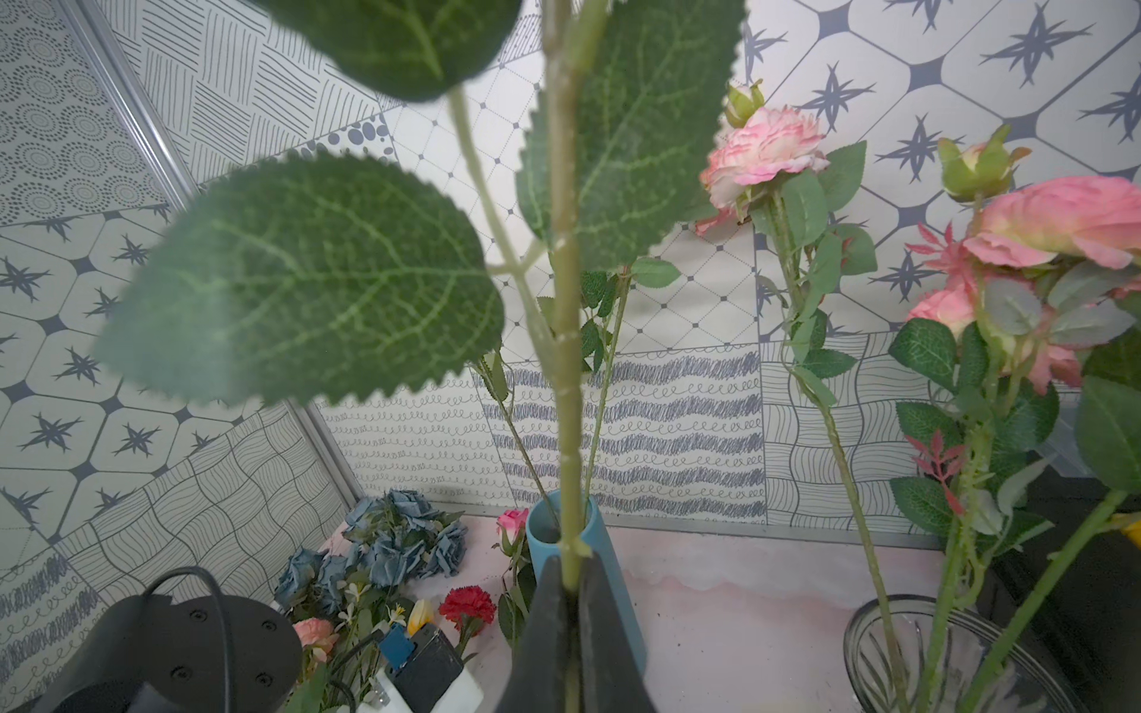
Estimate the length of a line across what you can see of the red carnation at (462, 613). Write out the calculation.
Actual size ~ 6.0 cm
Edge pixels: (445, 598), (481, 630)
Apparent size = sqrt((481 - 445)**2 + (630 - 598)**2) = 48 px
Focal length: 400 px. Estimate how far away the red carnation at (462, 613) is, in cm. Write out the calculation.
Depth = focal length * actual size / apparent size = 400 * 6.0 / 48 = 50.0 cm
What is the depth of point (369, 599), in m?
0.568
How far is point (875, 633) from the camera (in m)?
0.249
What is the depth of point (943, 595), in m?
0.239
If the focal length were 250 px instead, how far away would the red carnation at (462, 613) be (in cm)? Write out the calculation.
Depth = focal length * actual size / apparent size = 250 * 6.0 / 48 = 31.2 cm
